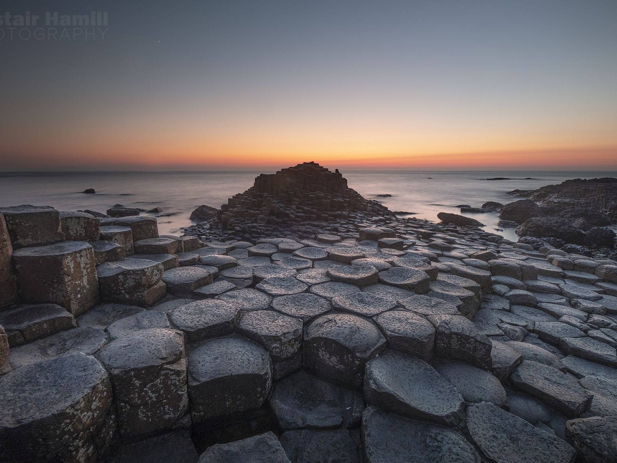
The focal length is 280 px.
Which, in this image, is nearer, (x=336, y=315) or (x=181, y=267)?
(x=336, y=315)

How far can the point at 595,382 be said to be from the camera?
228cm

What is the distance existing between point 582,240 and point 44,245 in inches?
446

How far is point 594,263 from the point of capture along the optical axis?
455 centimetres

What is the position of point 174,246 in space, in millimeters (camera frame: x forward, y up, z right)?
(3693, -210, -1809)

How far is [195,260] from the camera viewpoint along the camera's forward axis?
11.8 ft

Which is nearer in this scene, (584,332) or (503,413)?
(503,413)

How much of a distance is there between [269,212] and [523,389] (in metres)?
7.75

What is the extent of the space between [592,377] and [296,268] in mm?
2931

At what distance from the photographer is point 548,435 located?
5.26 ft

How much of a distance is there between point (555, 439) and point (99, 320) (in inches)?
127

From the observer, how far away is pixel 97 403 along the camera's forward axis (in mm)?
1397

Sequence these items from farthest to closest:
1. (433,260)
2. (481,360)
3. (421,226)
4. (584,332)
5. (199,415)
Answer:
(421,226) → (433,260) → (584,332) → (481,360) → (199,415)

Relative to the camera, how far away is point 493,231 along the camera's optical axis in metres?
11.7

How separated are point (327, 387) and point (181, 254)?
277 cm

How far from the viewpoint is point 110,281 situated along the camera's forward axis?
8.00 ft

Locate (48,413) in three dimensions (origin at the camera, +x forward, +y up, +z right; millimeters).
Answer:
(1231, -829, -1181)

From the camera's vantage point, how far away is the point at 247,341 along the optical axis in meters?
2.12

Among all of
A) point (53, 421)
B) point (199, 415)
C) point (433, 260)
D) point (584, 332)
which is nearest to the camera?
point (53, 421)

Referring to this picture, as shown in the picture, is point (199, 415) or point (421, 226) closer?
point (199, 415)

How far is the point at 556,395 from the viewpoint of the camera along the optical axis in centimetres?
197

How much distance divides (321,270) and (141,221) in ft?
8.25

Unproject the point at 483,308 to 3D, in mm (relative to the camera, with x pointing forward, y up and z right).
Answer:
(3406, -937, 2108)
